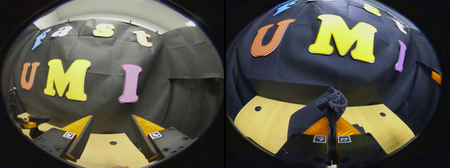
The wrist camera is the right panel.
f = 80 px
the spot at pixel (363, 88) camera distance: 40.9 centimeters.
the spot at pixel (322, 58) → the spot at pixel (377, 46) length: 30.3 centimeters.
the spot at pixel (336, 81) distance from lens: 35.7 centimeters.
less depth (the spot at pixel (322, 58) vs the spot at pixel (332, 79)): The spot at pixel (322, 58).
